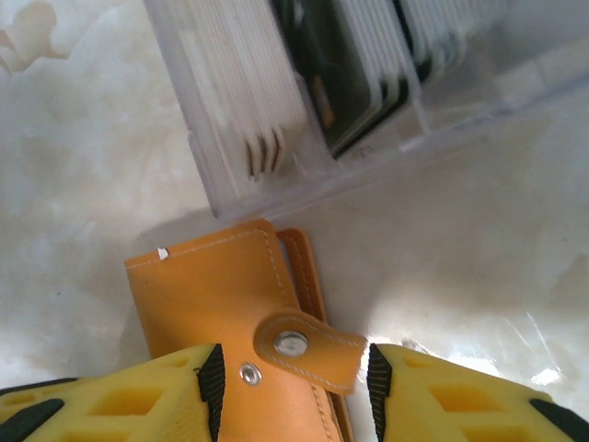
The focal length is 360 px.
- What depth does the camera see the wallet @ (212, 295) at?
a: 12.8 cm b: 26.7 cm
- a
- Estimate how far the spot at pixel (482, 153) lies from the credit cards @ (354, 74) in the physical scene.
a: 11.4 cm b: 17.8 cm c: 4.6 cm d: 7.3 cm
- d
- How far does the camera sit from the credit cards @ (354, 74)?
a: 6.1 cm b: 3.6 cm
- a
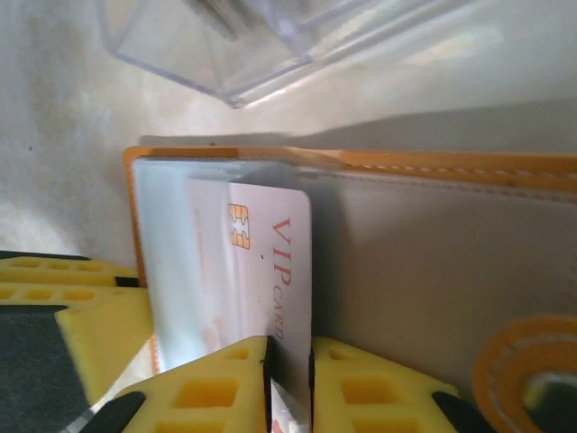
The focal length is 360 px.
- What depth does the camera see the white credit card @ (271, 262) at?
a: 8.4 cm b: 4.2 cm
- a
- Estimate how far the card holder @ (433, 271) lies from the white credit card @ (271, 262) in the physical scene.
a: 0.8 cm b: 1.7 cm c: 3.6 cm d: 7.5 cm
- c
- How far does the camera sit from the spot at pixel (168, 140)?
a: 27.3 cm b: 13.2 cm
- b
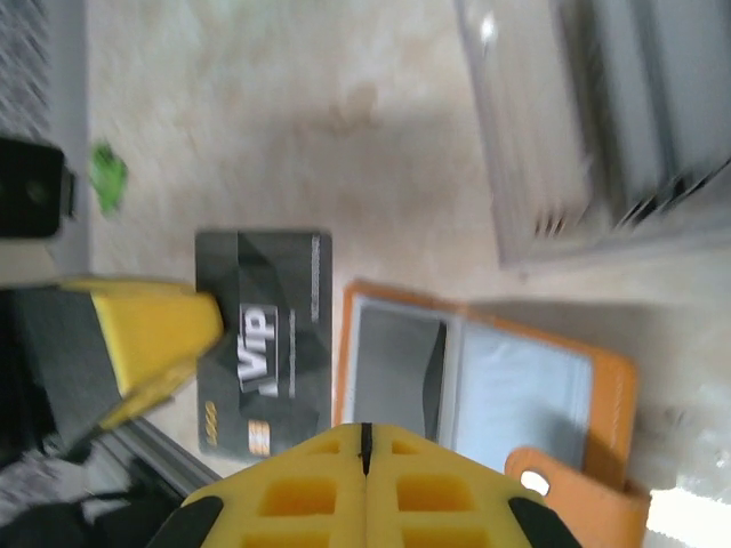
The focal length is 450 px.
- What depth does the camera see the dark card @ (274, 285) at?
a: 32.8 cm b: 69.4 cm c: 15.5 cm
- c
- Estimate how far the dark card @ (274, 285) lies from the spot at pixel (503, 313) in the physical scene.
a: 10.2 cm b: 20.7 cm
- a
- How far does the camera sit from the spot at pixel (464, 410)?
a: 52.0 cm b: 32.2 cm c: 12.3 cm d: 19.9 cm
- d
